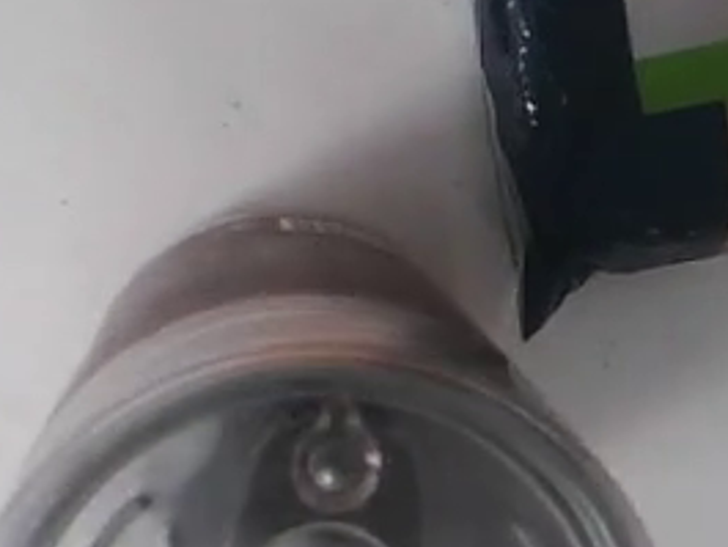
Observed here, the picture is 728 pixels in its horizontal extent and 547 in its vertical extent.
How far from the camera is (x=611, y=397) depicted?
0.261 metres

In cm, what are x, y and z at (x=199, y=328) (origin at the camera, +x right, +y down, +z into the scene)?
(-1.8, 0.6, 14.5)

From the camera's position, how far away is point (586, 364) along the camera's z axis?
25.9 cm

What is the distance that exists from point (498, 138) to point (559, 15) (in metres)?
0.024

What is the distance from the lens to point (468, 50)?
25.0cm

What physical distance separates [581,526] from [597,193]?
0.101 metres

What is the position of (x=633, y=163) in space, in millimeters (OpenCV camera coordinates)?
(45, -18, 228)

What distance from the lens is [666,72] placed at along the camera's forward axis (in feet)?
0.739

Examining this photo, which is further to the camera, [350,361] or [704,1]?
[704,1]

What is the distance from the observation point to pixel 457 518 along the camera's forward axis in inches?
5.37

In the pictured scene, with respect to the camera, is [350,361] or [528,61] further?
[528,61]

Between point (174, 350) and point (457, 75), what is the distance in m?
0.124

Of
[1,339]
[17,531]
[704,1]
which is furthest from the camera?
[1,339]

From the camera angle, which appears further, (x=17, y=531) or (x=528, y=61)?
(x=528, y=61)

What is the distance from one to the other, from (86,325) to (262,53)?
0.196ft

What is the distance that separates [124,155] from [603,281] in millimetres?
92

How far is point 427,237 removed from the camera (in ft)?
0.832

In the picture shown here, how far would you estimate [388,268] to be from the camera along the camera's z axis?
0.238m

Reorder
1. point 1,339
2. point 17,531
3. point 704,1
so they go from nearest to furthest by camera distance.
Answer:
point 17,531 < point 704,1 < point 1,339

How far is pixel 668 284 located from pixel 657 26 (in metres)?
0.055

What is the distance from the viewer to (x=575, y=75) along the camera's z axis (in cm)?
22.5

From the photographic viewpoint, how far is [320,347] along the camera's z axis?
0.134 metres

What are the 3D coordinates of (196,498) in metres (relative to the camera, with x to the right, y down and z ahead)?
(-0.017, 0.022, 0.133)
